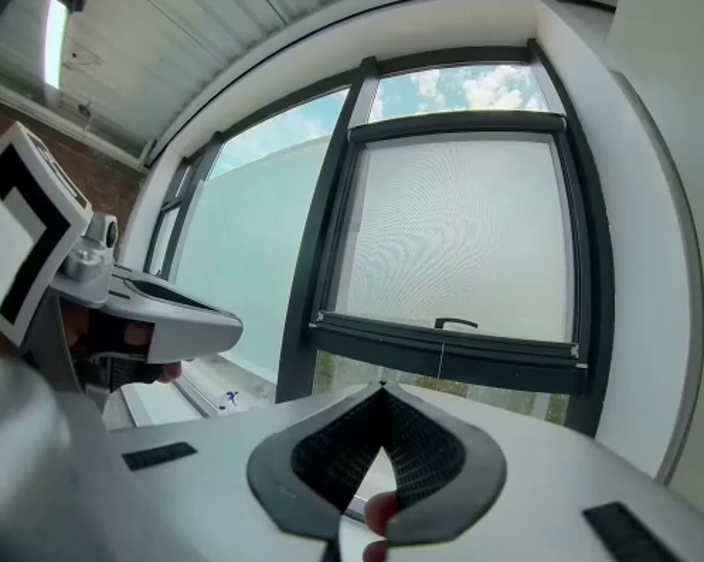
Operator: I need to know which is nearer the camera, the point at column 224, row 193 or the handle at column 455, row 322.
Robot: the handle at column 455, row 322
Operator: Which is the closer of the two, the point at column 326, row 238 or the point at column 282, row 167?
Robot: the point at column 326, row 238
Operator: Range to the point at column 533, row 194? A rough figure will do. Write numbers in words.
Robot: fifty-two centimetres
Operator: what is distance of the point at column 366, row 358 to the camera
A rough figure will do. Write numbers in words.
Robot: sixty-two centimetres
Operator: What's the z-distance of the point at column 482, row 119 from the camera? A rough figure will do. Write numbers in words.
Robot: fifty-four centimetres
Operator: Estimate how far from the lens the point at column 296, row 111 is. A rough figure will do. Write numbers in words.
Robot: one hundred twenty-four centimetres
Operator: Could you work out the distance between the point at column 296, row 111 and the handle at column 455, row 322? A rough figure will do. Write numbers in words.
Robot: one hundred sixty-two centimetres
